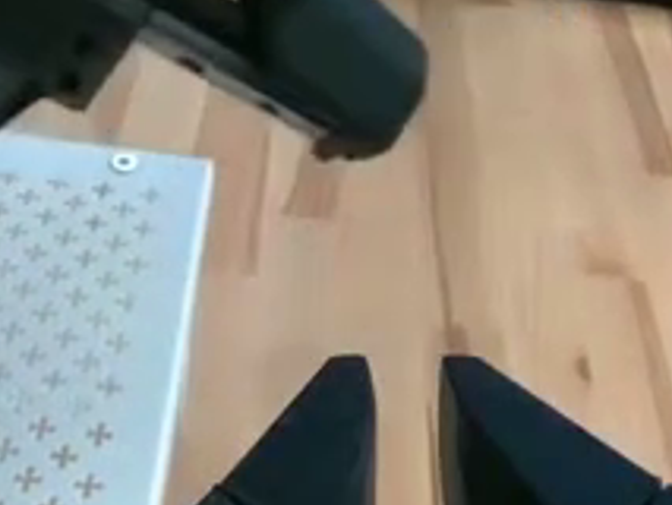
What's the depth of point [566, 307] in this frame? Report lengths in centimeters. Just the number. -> 56.2
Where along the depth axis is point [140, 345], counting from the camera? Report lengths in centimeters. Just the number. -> 30.8
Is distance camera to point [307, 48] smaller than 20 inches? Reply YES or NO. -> YES.
